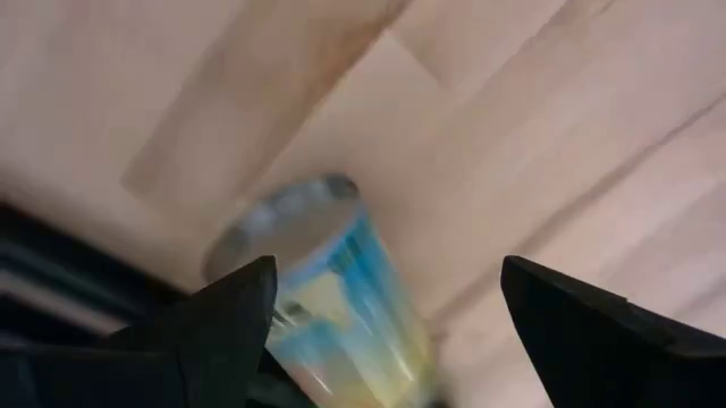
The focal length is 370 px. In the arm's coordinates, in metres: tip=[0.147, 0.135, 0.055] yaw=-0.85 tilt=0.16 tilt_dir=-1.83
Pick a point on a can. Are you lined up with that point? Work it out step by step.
Can: pixel (323, 282)
Where the gripper would land: (368, 172)
Error right in the picture ≈ -0.022 m
Error up in the picture ≈ -0.019 m
Picture right, in the arm's axes = (cos(yaw), sin(yaw)) = (cos(-0.85), sin(-0.85)) = (0.660, -0.751)
Picture up, in the arm's axes = (-sin(yaw), cos(yaw)) = (0.751, 0.660)
Move = error right × picture right + error up × picture up = -0.022 × (0.660, -0.751) + (-0.019) × (0.751, 0.660) = (-0.029, 0.004) m
Target = tip + move = (0.147, 0.135) + (-0.029, 0.004) = (0.118, 0.139) m
Distance to move = √((-0.029)² + 0.004²) = 0.029 m
Lined up (within 0.02 m)? 0.029 ≥ 0.02, so no
